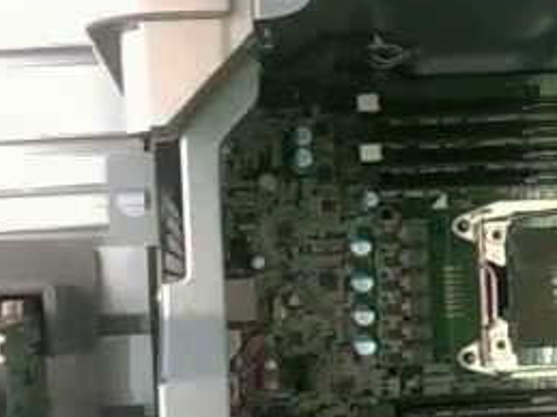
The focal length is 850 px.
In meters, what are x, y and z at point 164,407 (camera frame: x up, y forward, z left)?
(-0.049, 0.202, 0.028)

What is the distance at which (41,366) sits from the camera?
1.043 ft

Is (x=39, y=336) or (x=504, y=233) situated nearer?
(x=39, y=336)

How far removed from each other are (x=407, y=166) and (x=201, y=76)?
0.540ft

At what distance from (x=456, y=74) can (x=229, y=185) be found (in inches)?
4.16

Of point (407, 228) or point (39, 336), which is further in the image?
point (407, 228)

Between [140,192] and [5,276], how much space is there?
169 millimetres

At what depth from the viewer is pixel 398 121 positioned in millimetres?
360

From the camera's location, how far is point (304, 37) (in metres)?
0.30

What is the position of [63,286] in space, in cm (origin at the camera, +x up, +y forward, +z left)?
(-3.2, 34.3, 8.7)

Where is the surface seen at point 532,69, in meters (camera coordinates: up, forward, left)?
(0.057, 0.367, -0.106)

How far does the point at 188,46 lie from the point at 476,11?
110 millimetres

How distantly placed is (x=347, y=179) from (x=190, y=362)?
0.551 ft

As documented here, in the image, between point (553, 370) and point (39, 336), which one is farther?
point (553, 370)

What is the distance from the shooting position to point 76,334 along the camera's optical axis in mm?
357

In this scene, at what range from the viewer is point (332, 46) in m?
0.31

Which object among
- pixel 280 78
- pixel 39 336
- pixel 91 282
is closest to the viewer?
pixel 39 336

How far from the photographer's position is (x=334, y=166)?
361 millimetres

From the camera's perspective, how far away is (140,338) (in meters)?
0.37

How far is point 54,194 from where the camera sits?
376 millimetres

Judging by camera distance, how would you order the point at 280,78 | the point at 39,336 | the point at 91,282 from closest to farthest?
the point at 39,336
the point at 280,78
the point at 91,282

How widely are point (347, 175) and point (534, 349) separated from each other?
4.27 inches

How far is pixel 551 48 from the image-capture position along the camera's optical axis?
0.34m
